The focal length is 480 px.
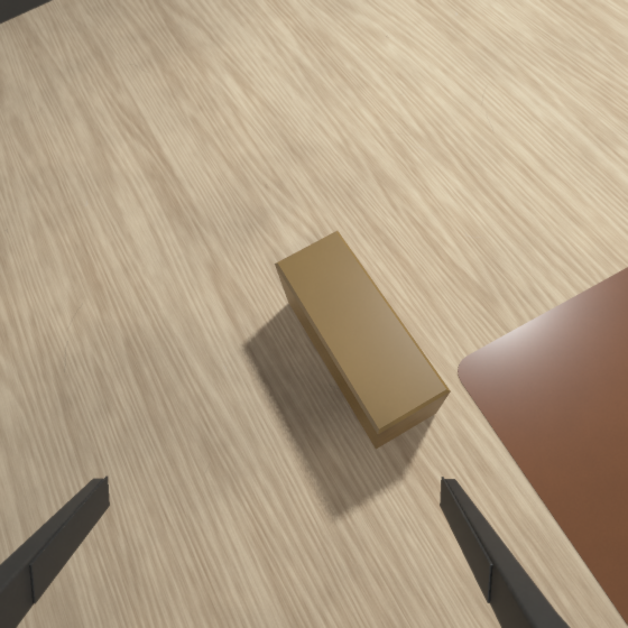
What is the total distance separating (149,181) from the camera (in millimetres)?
317

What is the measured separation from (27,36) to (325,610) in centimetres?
46.8

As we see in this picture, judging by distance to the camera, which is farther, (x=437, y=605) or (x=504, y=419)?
(x=504, y=419)

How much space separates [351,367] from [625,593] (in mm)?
149

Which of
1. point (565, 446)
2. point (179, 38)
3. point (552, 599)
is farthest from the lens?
point (179, 38)

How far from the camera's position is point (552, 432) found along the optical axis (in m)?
0.229

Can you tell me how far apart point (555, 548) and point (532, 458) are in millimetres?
39

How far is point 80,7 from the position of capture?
1.311ft

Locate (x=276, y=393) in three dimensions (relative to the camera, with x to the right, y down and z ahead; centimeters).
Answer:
(-2.0, 4.2, 25.1)

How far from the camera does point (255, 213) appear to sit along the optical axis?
29.8 cm

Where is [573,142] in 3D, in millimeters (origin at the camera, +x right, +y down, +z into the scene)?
(161, -106, 295)

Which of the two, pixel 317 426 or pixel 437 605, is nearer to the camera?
pixel 437 605

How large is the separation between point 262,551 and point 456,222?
0.673 ft

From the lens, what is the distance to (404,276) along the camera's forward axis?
270 millimetres

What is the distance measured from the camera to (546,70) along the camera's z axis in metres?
0.321

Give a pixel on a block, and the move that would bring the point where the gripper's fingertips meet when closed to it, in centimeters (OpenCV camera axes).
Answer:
[361, 340], offset (3.2, -4.1, 6.7)

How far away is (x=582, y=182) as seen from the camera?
283mm

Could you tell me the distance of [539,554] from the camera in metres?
0.210
